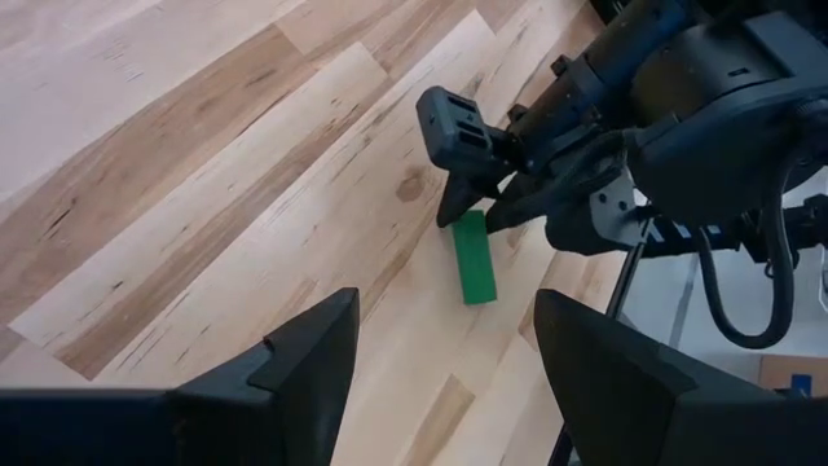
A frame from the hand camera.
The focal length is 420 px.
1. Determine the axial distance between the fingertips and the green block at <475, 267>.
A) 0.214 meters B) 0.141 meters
A) 0.214 meters
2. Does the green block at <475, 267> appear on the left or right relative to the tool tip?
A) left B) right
B) right
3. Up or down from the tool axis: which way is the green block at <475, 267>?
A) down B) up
A) down
